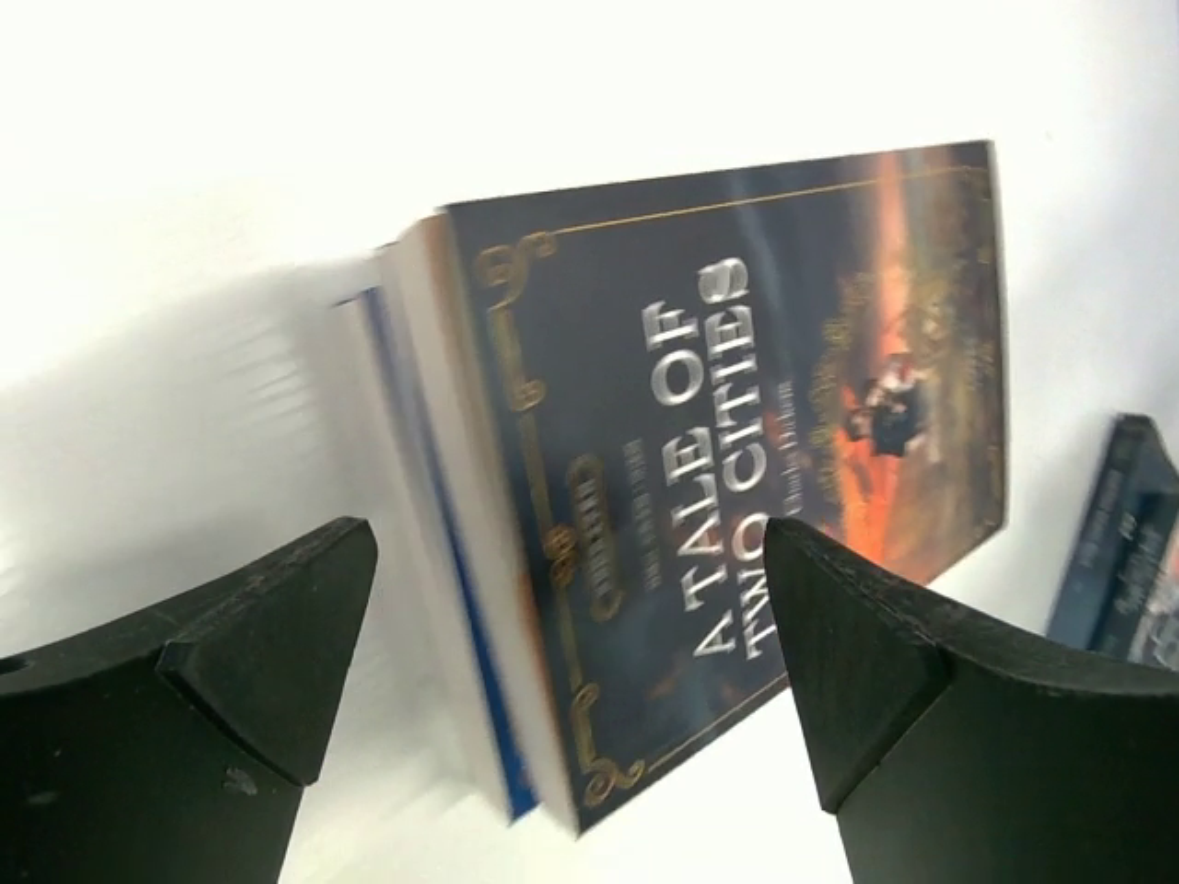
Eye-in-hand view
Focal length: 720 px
Could a parallel gripper set to 22 cm close around the book at (665, 363)? True or false?
Answer: true
what is distance of the book at (665, 363) to the camera
Answer: 16 cm
